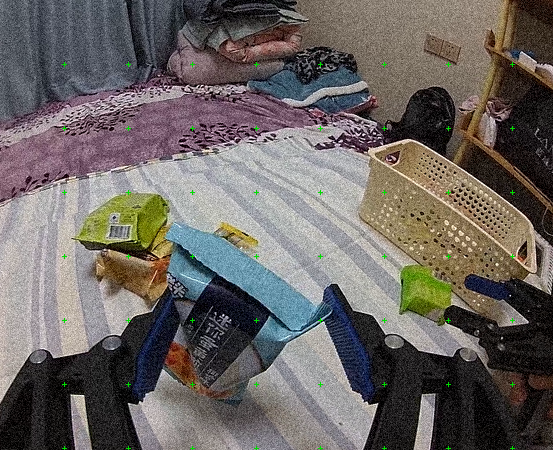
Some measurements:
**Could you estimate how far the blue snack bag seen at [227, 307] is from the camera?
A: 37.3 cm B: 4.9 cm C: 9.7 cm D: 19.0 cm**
C

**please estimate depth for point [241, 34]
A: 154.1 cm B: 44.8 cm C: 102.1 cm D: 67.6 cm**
C

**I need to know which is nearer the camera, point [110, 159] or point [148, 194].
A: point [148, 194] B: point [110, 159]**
A

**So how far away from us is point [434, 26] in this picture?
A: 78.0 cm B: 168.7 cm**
A

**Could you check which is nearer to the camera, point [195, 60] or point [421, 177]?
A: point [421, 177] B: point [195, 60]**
A

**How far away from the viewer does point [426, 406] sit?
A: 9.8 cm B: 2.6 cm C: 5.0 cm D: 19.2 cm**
D

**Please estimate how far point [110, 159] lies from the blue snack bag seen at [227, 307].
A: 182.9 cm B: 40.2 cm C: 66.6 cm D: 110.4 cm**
C

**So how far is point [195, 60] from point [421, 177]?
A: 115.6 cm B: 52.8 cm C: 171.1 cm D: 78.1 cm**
A

